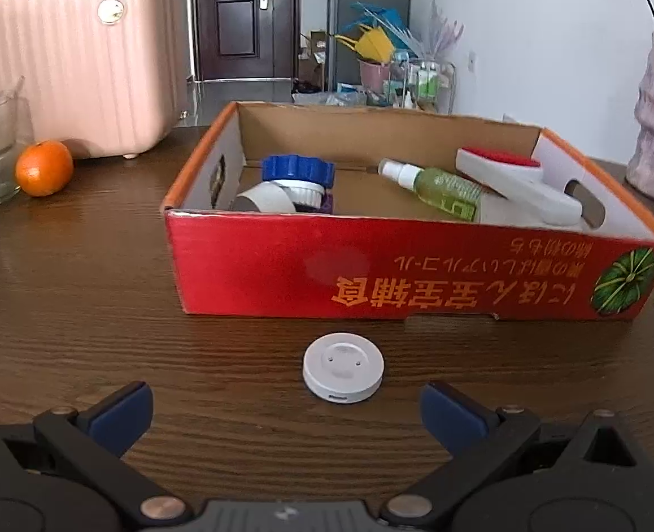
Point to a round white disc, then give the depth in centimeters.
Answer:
[343,366], 20.7 centimeters

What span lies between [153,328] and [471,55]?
189.7 cm

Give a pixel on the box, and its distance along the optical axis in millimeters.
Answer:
(404, 272), 224 millimeters

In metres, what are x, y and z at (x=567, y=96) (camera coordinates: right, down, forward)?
(0.714, -0.495, 1.021)

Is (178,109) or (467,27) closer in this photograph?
(178,109)

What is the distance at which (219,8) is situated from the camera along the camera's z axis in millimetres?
3875

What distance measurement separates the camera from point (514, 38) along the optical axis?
1.279 m

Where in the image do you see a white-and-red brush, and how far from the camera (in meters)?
(511, 176), 0.268 meters

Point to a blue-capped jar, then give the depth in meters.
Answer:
[297, 176], 0.293 meters

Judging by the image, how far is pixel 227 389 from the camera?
0.660ft

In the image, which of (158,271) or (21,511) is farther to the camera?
(158,271)

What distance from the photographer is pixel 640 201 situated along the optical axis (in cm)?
47.4

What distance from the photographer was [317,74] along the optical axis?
3.672 meters

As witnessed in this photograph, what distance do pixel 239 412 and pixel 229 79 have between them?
15.871 feet

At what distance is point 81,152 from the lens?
0.416 m

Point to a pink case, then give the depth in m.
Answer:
(76, 68), 0.357 m

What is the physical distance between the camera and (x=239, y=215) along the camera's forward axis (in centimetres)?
19.9

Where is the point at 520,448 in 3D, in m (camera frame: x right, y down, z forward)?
(0.042, 0.038, 0.078)

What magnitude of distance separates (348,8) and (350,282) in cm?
287.0

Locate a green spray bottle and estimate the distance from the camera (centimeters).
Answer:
(437,187), 35.4 centimeters

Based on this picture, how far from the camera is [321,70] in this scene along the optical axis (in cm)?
344.2

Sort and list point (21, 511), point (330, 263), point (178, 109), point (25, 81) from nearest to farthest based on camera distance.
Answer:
point (21, 511) < point (330, 263) < point (25, 81) < point (178, 109)

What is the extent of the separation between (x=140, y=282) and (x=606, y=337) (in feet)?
1.065
